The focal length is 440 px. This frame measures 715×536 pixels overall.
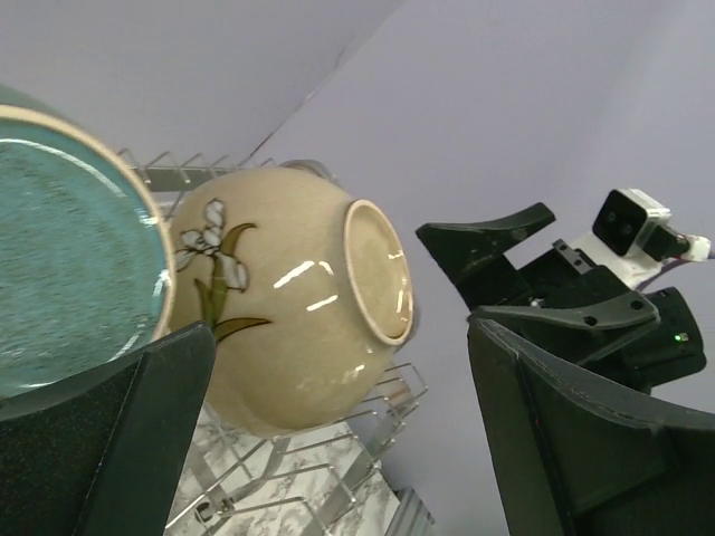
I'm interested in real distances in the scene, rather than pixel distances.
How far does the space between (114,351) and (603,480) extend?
14.2 cm

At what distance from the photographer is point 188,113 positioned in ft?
2.099

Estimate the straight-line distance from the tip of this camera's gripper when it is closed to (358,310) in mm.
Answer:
95

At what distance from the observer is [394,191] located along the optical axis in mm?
790

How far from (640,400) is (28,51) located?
0.540 metres

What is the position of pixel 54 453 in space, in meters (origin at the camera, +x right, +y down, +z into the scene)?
(-0.050, 0.030, 0.071)

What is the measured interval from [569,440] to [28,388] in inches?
5.31

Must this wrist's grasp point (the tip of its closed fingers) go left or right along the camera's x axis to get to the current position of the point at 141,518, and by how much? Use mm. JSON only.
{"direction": "left", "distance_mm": 43}

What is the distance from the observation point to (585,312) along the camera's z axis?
282 millimetres

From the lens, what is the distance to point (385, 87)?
75.4 centimetres

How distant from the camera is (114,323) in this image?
0.475ft

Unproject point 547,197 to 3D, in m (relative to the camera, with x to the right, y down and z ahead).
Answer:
(0.294, -0.121, 0.687)

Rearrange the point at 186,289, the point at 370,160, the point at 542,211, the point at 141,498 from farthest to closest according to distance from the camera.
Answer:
the point at 370,160 → the point at 542,211 → the point at 186,289 → the point at 141,498

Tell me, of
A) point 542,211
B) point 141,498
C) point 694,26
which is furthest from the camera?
point 694,26

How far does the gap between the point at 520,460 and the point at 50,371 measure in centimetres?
13.0

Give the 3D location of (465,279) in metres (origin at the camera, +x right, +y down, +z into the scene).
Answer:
(0.087, 0.005, 0.367)

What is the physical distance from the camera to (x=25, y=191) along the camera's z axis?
0.123m

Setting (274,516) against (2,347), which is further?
(274,516)

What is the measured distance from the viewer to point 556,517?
86 mm

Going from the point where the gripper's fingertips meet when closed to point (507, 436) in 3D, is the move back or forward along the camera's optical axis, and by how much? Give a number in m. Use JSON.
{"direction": "back", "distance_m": 0.036}

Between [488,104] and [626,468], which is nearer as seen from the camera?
[626,468]

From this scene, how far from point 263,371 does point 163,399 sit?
0.122 meters

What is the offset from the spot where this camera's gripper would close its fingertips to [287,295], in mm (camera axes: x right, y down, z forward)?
(-31, -7, 80)

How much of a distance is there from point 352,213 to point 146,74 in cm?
41.4

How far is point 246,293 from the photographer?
229 mm

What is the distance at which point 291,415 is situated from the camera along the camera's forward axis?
248 mm

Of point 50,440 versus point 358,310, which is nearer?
point 50,440
